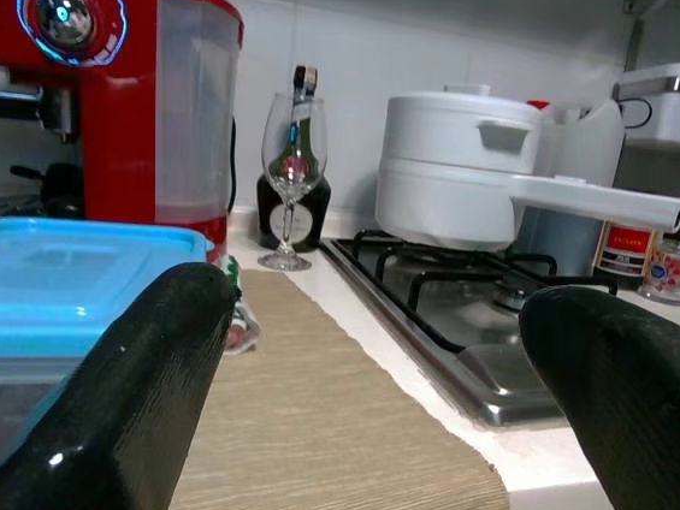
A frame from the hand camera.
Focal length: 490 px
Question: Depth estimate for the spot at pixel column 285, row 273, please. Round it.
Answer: ~55 cm

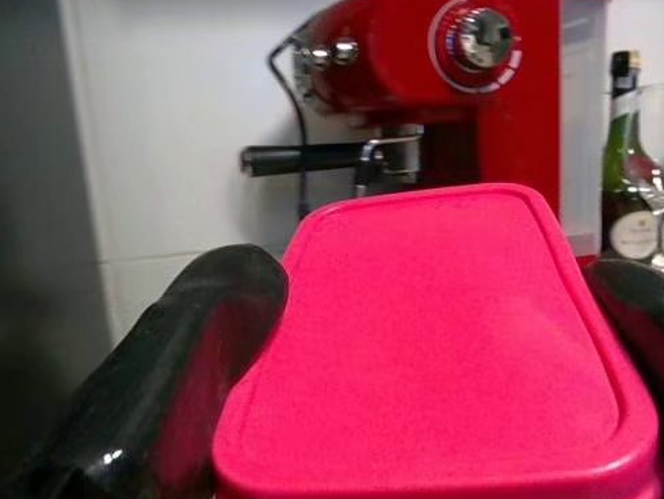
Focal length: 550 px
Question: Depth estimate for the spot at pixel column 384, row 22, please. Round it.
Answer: ~39 cm

